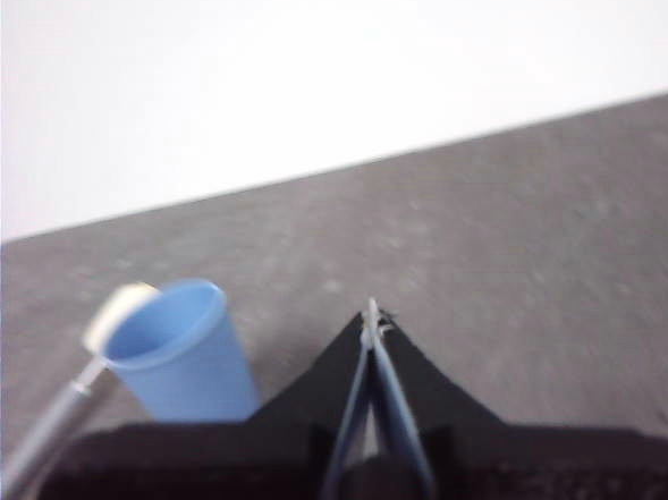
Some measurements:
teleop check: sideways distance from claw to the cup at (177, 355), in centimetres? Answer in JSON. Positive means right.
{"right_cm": -11.4}

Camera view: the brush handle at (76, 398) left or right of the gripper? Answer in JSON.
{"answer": "left"}

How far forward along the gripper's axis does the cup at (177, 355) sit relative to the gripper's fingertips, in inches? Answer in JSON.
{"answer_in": 5.5}

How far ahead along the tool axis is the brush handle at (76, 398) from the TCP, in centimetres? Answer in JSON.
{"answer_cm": 24.0}

